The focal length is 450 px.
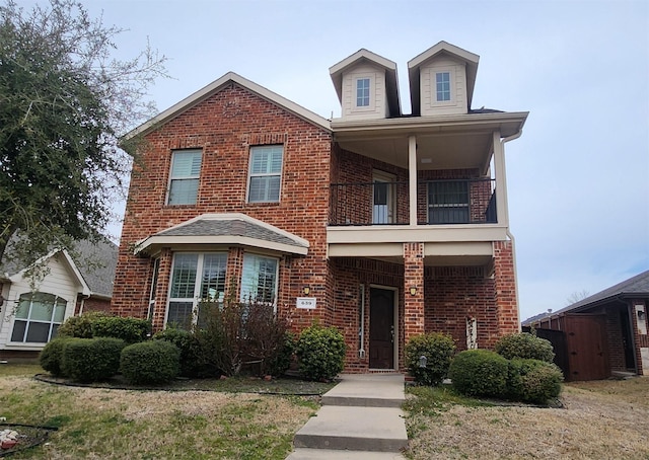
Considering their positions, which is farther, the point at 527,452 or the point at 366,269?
the point at 366,269

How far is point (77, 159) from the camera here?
550 cm

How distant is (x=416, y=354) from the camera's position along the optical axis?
9.02 m

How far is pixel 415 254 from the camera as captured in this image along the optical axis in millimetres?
10383

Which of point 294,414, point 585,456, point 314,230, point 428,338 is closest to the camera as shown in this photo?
point 585,456

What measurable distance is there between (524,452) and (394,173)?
9.13 meters

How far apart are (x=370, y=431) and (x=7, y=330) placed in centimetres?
1357

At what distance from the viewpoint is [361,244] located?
10781 millimetres

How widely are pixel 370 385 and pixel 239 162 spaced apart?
21.0 ft

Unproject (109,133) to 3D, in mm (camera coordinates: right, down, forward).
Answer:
(-2801, -1259, 5859)

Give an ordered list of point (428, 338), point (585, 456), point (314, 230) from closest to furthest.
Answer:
point (585, 456) → point (428, 338) → point (314, 230)

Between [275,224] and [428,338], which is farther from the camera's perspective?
[275,224]

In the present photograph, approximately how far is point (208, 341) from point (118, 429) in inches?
125

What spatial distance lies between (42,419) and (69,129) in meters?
3.88

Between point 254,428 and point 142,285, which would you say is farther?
point 142,285

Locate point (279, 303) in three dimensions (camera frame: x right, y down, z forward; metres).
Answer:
(-1.04, 1.70, 10.41)

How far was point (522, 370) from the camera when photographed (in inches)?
304

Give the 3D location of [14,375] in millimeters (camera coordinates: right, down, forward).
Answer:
(-6744, 3168, 9812)

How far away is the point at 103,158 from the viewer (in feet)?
19.6

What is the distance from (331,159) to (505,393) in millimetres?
6586

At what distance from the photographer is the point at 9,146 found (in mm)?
5086

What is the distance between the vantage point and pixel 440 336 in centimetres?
920

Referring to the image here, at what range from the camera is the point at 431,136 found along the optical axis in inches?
444
